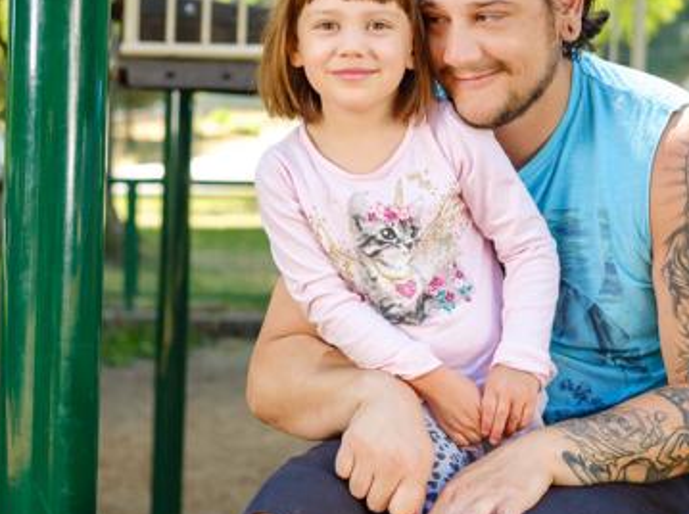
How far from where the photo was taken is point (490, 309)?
7.26 ft

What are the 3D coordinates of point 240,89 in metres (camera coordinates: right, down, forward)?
(-0.30, -0.49, 4.28)

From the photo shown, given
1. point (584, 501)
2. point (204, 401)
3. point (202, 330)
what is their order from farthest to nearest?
point (202, 330) > point (204, 401) > point (584, 501)

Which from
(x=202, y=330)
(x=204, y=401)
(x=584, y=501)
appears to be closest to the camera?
(x=584, y=501)

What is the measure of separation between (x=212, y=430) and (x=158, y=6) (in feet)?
11.7

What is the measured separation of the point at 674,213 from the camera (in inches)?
85.9

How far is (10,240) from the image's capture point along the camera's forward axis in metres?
2.14

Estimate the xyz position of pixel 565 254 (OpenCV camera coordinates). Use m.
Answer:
(0.35, 0.00, 2.28)

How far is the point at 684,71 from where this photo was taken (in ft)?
154

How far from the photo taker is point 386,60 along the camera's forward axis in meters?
2.16

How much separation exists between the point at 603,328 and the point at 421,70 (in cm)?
50

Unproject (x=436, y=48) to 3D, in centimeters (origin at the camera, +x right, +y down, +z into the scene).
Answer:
(14, -32, 225)

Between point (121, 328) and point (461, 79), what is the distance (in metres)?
8.54

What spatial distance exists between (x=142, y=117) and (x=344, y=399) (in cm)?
3845

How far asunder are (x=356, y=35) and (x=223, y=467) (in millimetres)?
4927

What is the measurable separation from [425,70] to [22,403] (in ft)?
2.55

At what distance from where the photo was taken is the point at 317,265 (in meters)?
2.22

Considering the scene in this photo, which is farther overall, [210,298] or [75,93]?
[210,298]

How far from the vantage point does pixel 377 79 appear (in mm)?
2170

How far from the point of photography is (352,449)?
2.06 meters

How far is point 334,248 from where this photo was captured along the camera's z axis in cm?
223

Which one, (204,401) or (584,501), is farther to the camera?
(204,401)

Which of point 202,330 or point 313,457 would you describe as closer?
point 313,457
